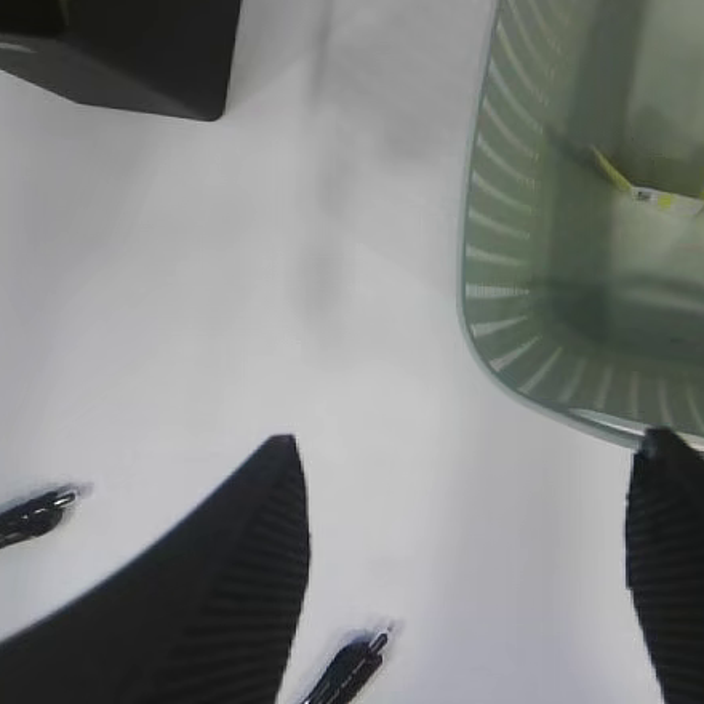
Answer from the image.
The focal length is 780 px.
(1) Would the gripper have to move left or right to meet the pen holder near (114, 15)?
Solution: left
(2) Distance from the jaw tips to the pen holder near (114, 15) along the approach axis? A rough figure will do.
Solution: ~0.18 m
